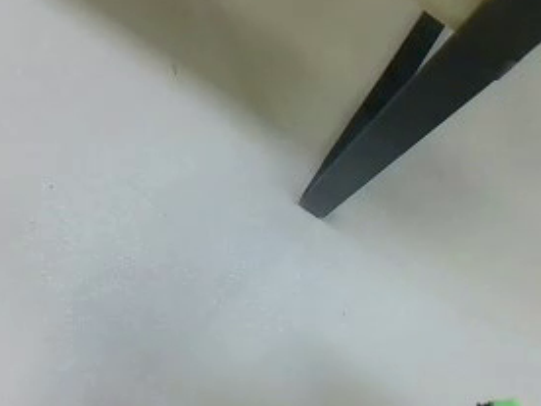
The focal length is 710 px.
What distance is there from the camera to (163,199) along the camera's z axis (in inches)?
9.97

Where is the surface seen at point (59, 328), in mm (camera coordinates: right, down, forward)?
(-74, 44, 239)

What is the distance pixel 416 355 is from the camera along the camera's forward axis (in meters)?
0.257

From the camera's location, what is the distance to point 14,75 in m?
0.253

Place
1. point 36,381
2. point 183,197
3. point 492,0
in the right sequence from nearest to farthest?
point 492,0
point 36,381
point 183,197

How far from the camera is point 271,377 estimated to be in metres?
0.247

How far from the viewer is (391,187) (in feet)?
0.875

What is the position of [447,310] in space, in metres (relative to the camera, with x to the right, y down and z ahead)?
(0.068, 0.041, 0.262)

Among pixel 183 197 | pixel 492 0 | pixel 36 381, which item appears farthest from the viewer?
pixel 183 197

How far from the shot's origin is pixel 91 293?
24.3 cm

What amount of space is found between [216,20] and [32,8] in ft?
0.239

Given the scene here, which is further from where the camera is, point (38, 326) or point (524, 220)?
point (524, 220)

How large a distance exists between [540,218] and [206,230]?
0.442 ft

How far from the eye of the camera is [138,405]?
0.238m

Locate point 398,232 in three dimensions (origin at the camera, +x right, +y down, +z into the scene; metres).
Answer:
(0.049, 0.011, 0.264)

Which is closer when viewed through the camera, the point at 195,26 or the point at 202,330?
the point at 202,330

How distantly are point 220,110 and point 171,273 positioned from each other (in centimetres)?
6.3

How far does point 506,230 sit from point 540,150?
0.039 meters

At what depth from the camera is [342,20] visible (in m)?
0.278

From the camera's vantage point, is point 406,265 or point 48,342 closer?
point 48,342

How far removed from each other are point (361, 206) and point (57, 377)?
5.02 inches

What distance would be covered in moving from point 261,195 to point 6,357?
110mm

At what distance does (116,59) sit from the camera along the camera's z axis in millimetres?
260
